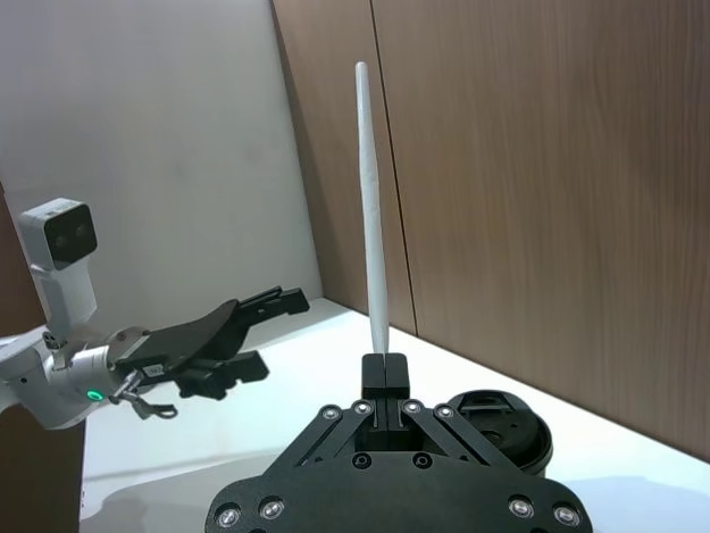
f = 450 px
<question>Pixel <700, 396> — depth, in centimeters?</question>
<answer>38.5 centimeters</answer>
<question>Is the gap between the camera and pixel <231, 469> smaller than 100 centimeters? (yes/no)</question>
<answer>yes</answer>
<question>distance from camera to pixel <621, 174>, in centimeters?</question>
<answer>39.0 centimeters</answer>
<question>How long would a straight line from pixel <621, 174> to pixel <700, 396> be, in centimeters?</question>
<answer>20.5 centimeters</answer>
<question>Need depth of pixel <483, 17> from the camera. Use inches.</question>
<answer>18.4 inches</answer>
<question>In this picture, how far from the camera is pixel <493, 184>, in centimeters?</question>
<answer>52.0 centimeters</answer>
